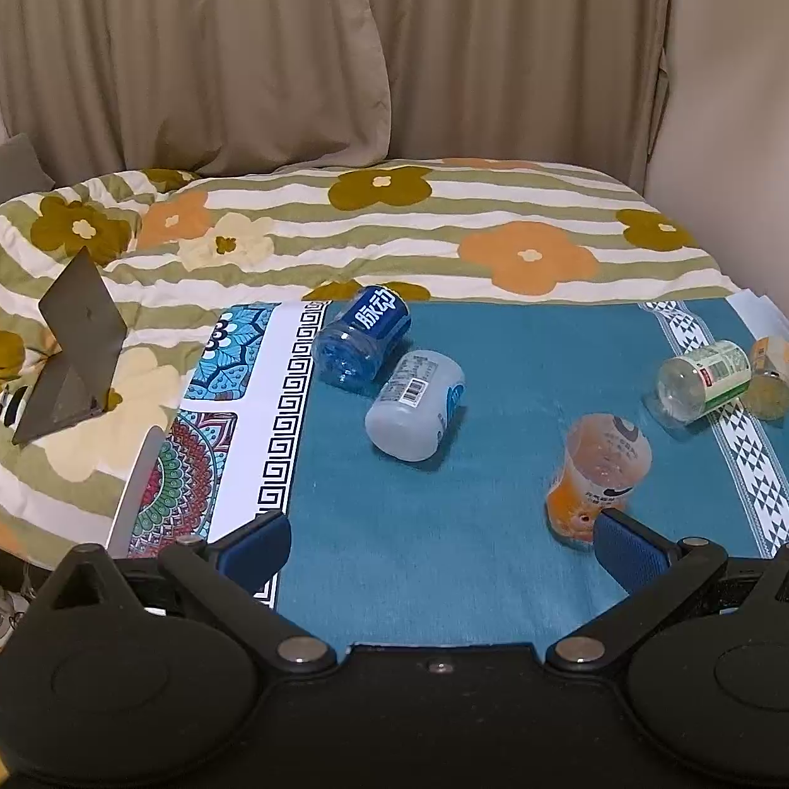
Would you mind estimating how wide the blue cup @ x=360, y=338 is?
A: 0.01 m
B: 0.06 m
C: 0.02 m
D: 0.03 m
B: 0.06 m
narrower than 0.08 m, the white cup @ x=417, y=405?
A: Yes
B: No
A: Yes
Give me the longest visible dimension of the blue cup @ x=360, y=338.
A: 0.10 m
B: 0.07 m
A: 0.10 m
For the log: distance between the orange-labelled cup @ x=600, y=474 and the green-and-white cup @ x=704, y=379?
A: 0.08 m
B: 0.18 m
C: 0.27 m
D: 0.12 m
B: 0.18 m
Which is the closer of the two, the flowered quilt @ x=388, y=222 or the grey laptop @ x=72, y=348?
A: the flowered quilt
B: the grey laptop
B: the grey laptop
which one is more distant the teal cloth @ x=489, y=411 or the white cup @ x=417, y=405
A: the white cup
B: the teal cloth
B: the teal cloth
